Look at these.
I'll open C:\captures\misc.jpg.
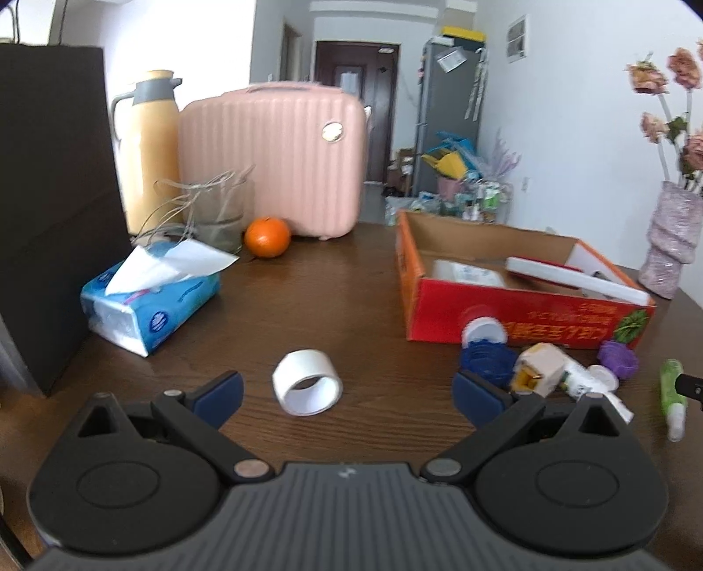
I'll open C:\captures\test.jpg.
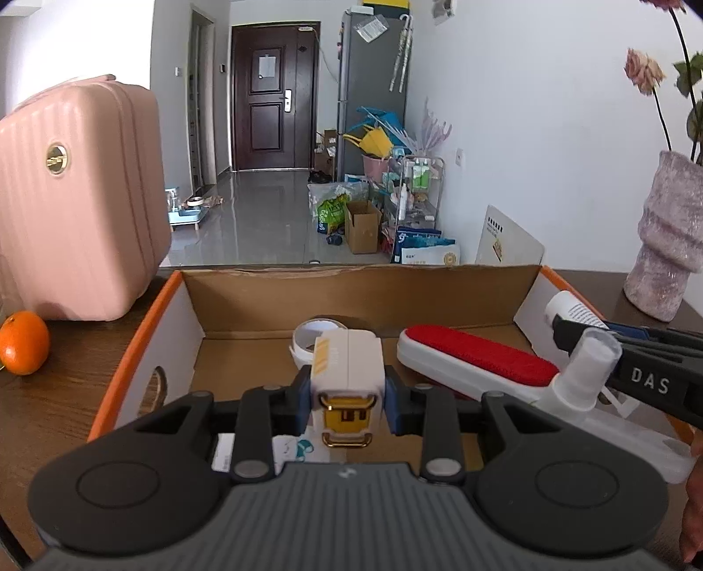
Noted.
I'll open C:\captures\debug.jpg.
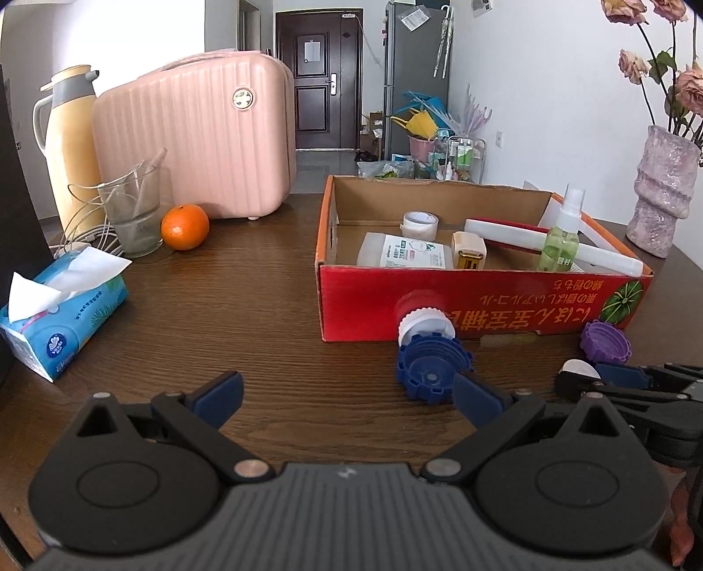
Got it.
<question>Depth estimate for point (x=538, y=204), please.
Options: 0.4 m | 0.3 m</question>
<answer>0.4 m</answer>
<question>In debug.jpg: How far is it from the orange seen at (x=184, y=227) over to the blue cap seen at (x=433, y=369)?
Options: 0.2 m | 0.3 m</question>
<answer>0.3 m</answer>
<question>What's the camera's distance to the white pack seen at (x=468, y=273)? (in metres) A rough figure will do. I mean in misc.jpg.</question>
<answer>0.4 m.</answer>
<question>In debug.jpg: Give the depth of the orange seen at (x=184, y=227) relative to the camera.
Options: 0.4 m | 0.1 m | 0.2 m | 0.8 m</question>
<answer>0.4 m</answer>
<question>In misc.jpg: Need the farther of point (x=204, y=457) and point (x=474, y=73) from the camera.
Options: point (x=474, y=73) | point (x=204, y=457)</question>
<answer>point (x=474, y=73)</answer>
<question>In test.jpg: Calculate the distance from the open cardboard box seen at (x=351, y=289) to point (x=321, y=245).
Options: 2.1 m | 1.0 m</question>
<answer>2.1 m</answer>
